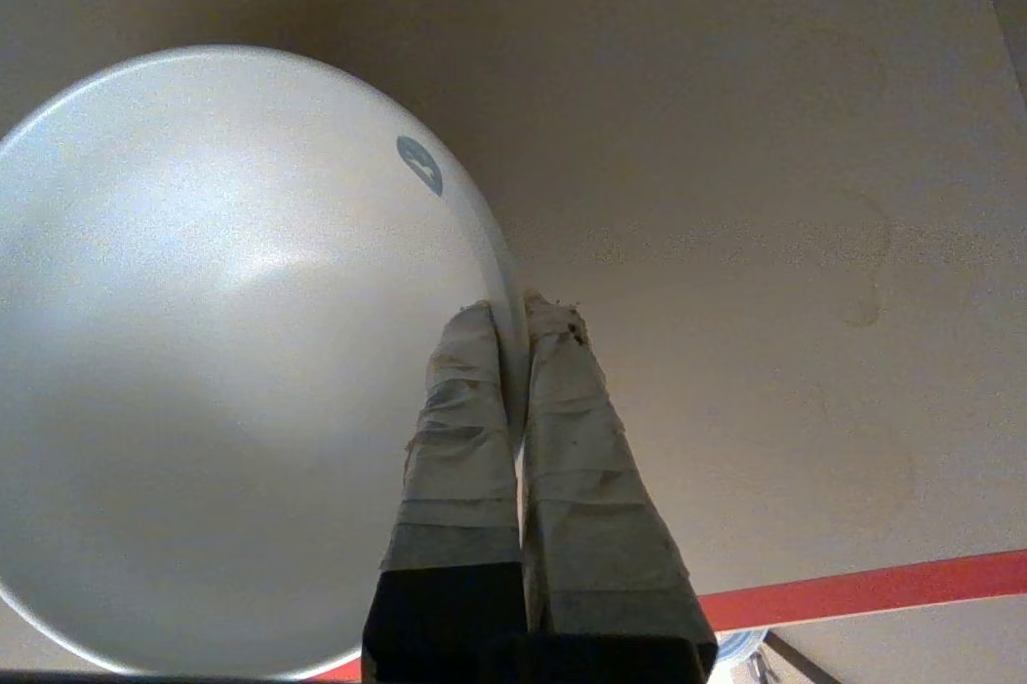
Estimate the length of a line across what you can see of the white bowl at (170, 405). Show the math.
Physical size ≈ 12.1 cm
Edge pixels: (16, 610), (397, 105)
Size in the image = √((397 − 16)² + (610 − 105)²) = 633 px
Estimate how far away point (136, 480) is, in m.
0.144
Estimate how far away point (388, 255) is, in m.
0.152
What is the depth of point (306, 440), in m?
0.158
